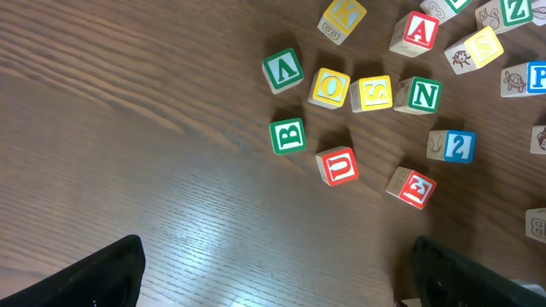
1. From the camera's view, the cube at 281,67 is not on which side of the turtle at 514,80: left or right?
Right
2. Does dragging the turtle rightward take it away from the middle of the image?
Yes
